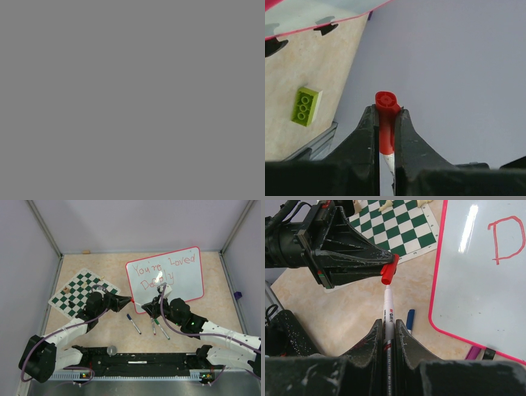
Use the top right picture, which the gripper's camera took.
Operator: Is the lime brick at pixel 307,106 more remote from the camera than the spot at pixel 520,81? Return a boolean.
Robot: False
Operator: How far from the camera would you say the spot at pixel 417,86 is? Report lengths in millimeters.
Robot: About 812 millimeters from the camera.
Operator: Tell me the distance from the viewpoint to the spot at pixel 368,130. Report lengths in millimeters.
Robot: 107 millimeters or so.
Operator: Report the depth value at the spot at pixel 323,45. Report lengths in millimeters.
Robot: 486 millimeters.
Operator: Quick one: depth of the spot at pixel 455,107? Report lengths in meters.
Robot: Around 0.812 meters.
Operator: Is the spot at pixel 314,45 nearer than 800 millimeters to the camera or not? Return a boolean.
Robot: True
